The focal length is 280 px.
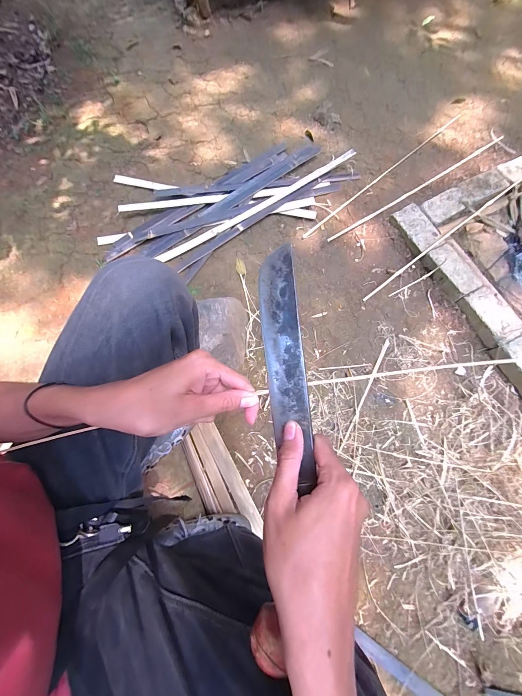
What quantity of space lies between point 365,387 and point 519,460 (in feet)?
1.676

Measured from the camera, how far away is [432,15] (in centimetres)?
169.0

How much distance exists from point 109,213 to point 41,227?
0.894 feet

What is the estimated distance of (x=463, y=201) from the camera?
111.0 centimetres

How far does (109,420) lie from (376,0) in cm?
276.3

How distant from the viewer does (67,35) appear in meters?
1.606

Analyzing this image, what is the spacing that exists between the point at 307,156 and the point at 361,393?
104.8cm

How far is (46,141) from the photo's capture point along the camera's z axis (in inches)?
52.14

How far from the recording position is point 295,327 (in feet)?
0.828

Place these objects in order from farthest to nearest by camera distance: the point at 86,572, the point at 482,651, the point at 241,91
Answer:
the point at 241,91, the point at 482,651, the point at 86,572

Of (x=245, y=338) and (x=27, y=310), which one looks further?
(x=27, y=310)

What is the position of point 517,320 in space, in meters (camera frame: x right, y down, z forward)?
(0.911, -0.097, 0.977)

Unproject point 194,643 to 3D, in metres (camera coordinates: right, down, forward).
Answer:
(-0.066, 0.295, 0.275)

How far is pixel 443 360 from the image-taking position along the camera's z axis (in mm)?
1006

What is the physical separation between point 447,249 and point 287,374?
114.8cm

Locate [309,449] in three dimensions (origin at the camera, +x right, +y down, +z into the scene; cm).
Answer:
(4.1, 8.5, 23.1)

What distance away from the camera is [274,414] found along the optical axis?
25.0 centimetres

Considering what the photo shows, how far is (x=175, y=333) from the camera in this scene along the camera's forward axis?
12.05 inches

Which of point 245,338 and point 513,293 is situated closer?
point 245,338

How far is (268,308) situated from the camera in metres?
0.266

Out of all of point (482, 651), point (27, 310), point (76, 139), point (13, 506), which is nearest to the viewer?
point (13, 506)

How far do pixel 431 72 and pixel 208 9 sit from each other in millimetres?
1341
